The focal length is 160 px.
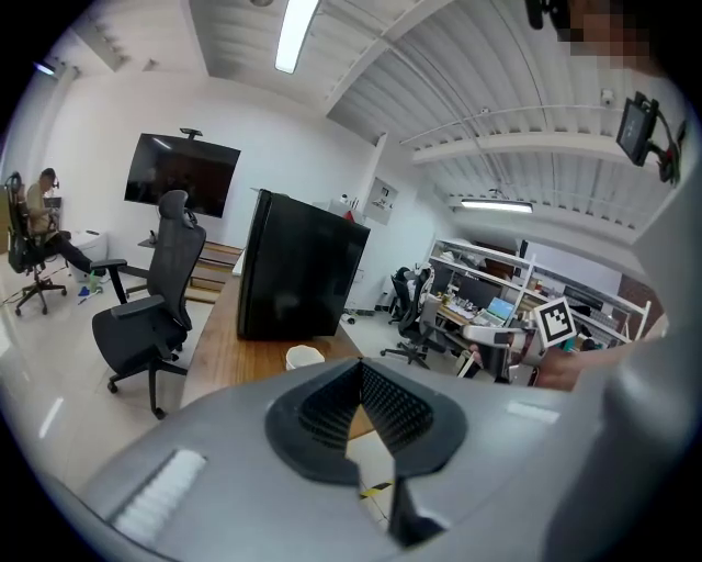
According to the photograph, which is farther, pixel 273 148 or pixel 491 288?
pixel 491 288

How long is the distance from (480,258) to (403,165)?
3231 millimetres

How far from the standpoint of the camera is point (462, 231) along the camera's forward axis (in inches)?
151.91

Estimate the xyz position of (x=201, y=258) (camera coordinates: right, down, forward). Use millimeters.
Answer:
(-1760, -236, 1503)

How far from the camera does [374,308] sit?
2919 millimetres

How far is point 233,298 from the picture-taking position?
682mm

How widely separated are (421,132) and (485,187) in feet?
5.155

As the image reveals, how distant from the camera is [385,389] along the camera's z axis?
0.271 feet

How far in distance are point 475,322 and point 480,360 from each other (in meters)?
2.021

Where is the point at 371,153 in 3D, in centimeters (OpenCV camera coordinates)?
(25.8, -188.2, 212.0)

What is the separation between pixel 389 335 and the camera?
8.000 feet

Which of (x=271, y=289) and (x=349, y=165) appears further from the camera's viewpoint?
(x=349, y=165)

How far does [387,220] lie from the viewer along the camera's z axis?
243.7 cm

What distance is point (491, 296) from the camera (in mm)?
2006

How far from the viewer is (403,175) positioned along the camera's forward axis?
2.295 meters

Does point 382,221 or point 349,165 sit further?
point 382,221

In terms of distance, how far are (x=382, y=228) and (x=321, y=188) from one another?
105.0cm

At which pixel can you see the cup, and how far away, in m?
[304,358], 0.444 m
